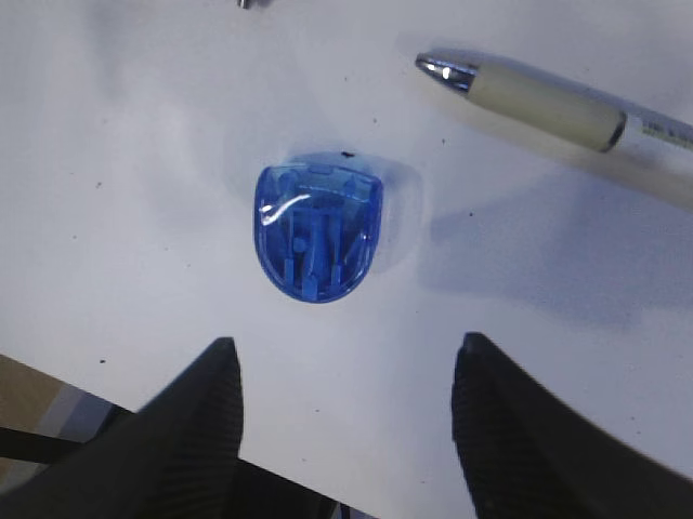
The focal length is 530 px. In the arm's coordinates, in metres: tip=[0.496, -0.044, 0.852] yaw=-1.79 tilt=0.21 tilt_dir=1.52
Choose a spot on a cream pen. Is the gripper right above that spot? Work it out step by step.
Cream pen: at (541, 103)
Where the gripper would land: (368, 267)
Error right in the picture ≈ 0.043 m
Error up in the picture ≈ 0.046 m
Picture right, in the arm's axes = (cos(yaw), sin(yaw)) = (cos(-1.79), sin(-1.79)) = (-0.217, -0.976)
Picture up, in the arm's axes = (-sin(yaw), cos(yaw)) = (0.976, -0.217)
Move = error right * picture right + error up * picture up = 0.043 * (-0.217, -0.976) + 0.046 * (0.976, -0.217) = (0.036, -0.052) m
Goal = tip + move = (0.496, -0.044) + (0.036, -0.052) = (0.532, -0.096) m
Distance to move = sqrt(0.036^2 + (-0.052)^2) = 0.063 m
Lined up (within 0.02 m)? 0.063 >= 0.02, so no
